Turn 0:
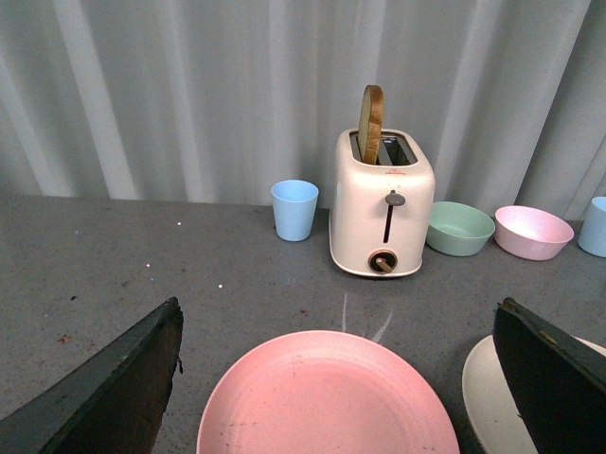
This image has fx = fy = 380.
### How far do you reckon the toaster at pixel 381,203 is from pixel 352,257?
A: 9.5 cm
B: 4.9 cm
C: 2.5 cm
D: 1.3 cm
A: 9.5 cm

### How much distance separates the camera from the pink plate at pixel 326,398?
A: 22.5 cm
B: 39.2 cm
B: 39.2 cm

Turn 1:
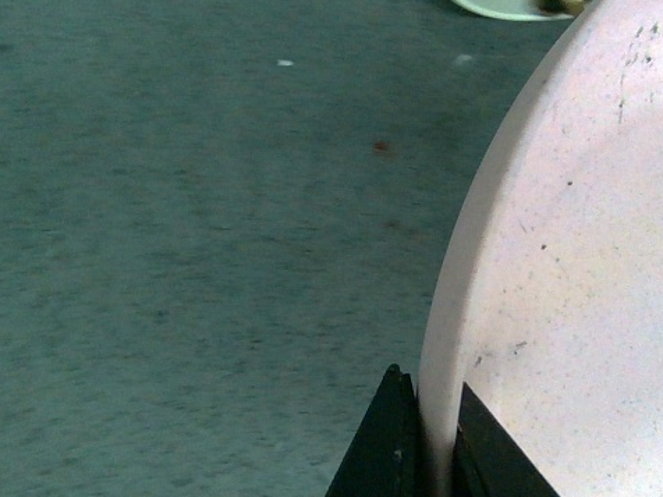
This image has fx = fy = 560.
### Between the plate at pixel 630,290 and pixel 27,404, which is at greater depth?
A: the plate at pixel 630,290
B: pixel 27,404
B: pixel 27,404

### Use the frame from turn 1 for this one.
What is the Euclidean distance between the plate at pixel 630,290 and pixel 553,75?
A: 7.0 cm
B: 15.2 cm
A: 7.0 cm

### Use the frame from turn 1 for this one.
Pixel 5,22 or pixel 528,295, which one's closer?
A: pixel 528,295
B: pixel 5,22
A: pixel 528,295

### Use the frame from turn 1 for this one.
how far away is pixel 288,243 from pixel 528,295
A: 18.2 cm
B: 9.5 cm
A: 18.2 cm

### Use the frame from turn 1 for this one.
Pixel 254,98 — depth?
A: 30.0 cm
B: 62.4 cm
A: 30.0 cm

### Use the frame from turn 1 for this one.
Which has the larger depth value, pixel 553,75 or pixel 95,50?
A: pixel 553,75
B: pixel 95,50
B: pixel 95,50

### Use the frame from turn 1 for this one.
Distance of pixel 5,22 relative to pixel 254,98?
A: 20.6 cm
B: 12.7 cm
B: 12.7 cm

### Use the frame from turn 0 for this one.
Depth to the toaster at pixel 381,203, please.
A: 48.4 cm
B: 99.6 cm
A: 48.4 cm

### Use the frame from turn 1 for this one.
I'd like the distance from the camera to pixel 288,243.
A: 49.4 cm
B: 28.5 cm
B: 28.5 cm

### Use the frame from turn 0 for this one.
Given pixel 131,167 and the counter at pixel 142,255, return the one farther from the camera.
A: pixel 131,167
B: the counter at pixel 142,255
A: pixel 131,167

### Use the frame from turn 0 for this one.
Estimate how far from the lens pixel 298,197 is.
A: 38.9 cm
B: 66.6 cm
B: 66.6 cm

